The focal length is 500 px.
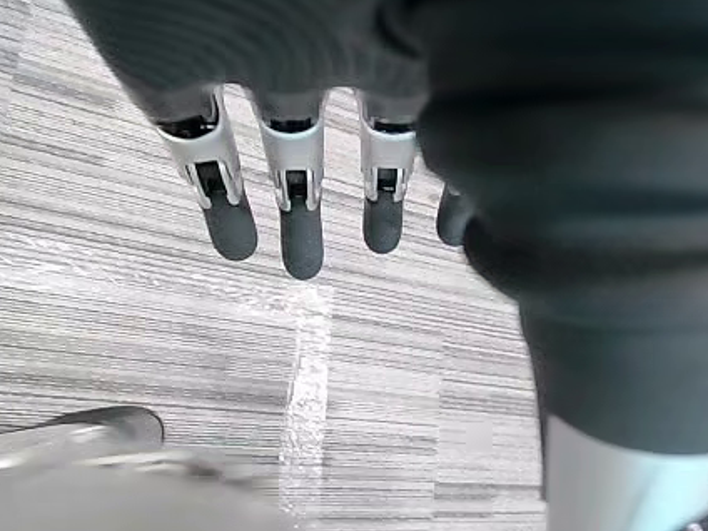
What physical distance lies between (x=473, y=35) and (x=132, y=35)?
0.170ft

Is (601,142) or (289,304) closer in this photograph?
(601,142)

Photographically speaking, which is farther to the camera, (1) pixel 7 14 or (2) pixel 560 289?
(1) pixel 7 14

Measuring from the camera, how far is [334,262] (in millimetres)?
601

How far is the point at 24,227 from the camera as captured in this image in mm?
476

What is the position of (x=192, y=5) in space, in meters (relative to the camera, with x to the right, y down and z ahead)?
(-0.021, -0.033, 0.070)

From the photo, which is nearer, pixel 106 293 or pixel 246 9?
pixel 246 9

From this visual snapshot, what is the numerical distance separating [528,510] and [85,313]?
0.598 meters

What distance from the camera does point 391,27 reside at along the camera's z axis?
59 millimetres

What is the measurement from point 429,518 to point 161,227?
0.461 metres

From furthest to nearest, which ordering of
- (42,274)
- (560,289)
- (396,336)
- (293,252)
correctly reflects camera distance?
(396,336)
(42,274)
(293,252)
(560,289)

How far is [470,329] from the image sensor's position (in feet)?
2.185

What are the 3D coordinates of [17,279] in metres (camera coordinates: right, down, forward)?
(-0.311, 0.014, 0.463)

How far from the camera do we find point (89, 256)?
492 millimetres

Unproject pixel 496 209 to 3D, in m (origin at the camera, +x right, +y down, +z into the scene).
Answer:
(0.014, -0.005, 0.049)

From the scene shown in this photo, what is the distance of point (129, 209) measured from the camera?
0.516 meters

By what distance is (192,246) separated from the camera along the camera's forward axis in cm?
53.4

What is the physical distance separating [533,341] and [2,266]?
53.3cm

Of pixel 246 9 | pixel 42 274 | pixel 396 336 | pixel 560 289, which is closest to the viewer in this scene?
pixel 560 289

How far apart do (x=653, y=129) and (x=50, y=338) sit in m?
0.526

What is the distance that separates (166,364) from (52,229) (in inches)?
6.53

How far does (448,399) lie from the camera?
63.1 centimetres

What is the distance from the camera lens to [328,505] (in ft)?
1.763
